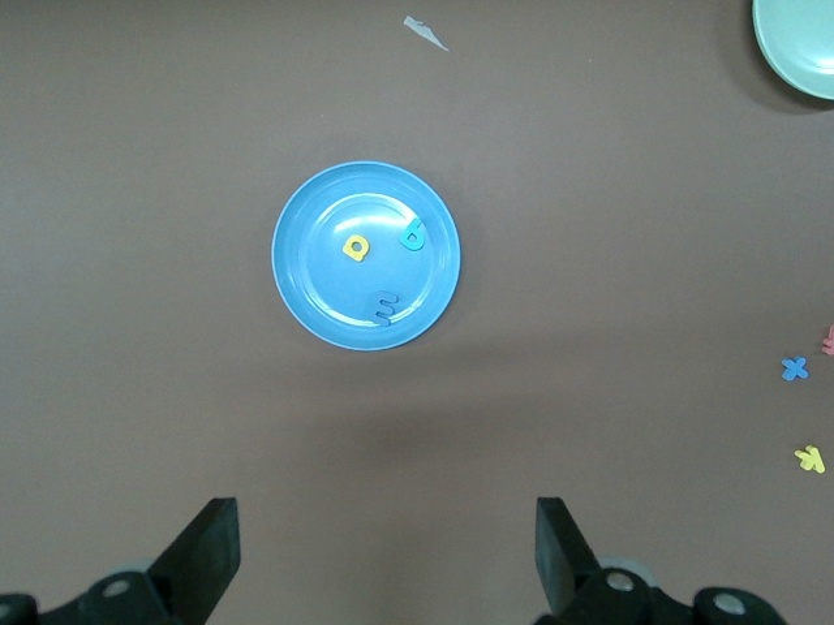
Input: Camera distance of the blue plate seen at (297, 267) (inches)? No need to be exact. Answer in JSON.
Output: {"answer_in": 21}
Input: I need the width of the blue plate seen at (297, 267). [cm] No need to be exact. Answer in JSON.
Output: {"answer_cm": 20}
